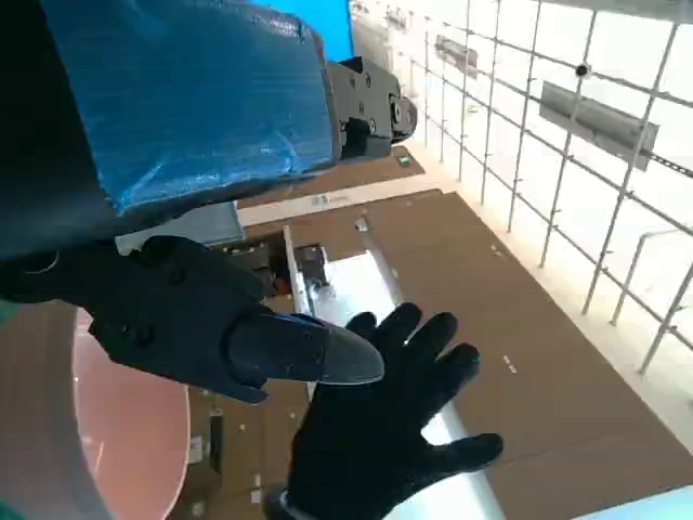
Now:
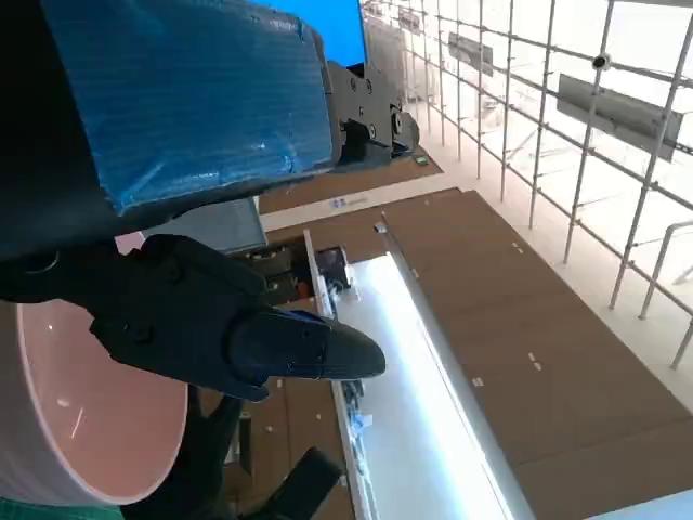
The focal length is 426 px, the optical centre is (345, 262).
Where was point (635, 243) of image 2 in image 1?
[609, 250]
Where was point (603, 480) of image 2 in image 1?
[572, 482]
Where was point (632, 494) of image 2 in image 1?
[600, 496]
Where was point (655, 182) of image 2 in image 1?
[631, 191]
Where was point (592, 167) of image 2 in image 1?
[571, 174]
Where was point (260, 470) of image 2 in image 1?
[231, 470]
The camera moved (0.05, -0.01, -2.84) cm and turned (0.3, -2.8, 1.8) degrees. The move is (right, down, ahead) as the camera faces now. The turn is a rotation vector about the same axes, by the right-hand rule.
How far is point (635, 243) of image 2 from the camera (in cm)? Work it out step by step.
In image 1: (609, 250)
Lens distortion: small
Without the rotation = (609, 250) rotated by (-0.3, 2.8, -1.8) degrees = (638, 243)
Disparity in x = 638 − 635 = 3 px, too small to triangulate
Depth by eye ≈ 277.5 cm
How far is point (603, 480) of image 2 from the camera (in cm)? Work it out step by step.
In image 1: (572, 482)
Lens distortion: small
Without the rotation = (572, 482) rotated by (-0.3, 2.8, -1.8) degrees = (607, 483)
Disparity in x = 607 − 603 = 4 px, too small to triangulate
Depth by eye ≈ 182.8 cm
